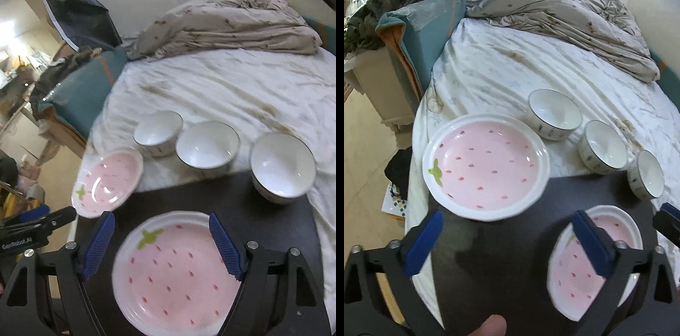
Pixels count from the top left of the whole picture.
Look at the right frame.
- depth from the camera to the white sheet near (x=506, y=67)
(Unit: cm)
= 37.9
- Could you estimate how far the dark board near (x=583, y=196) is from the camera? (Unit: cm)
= 26.6
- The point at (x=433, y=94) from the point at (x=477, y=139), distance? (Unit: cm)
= 15.4
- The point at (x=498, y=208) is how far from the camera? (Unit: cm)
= 20.9
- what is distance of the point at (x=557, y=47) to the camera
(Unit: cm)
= 54.7
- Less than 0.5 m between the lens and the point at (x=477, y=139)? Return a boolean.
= true
